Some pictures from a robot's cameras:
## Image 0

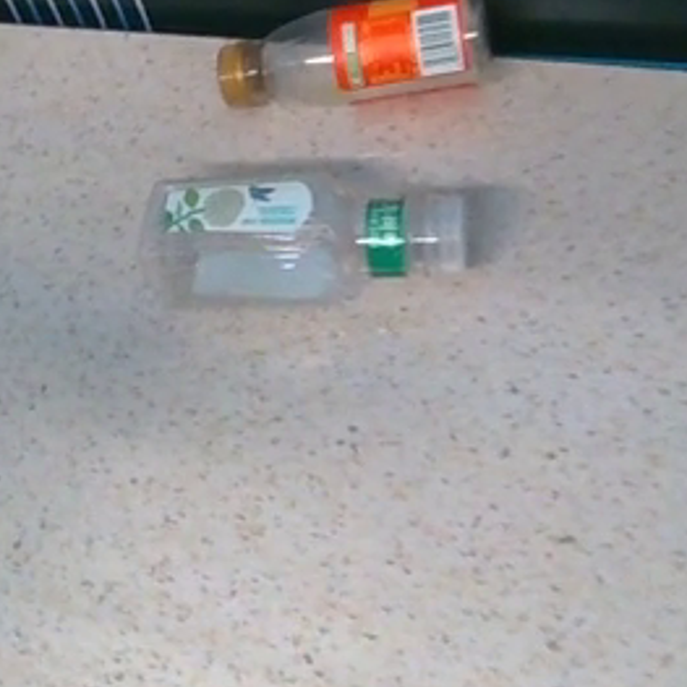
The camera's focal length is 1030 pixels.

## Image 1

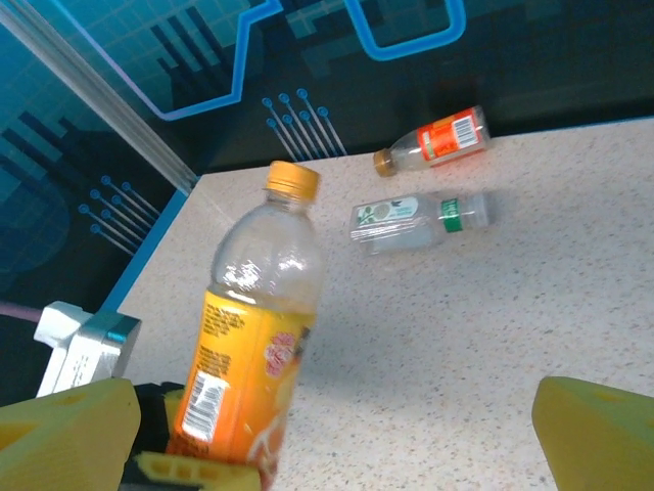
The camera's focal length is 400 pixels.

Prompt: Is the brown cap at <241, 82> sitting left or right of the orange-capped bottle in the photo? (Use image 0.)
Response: left

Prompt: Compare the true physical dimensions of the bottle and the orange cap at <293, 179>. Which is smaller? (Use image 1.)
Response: orange cap

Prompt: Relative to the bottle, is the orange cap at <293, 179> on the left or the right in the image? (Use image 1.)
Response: left

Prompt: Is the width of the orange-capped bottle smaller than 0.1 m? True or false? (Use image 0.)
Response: true

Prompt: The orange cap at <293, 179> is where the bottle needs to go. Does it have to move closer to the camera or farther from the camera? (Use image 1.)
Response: closer

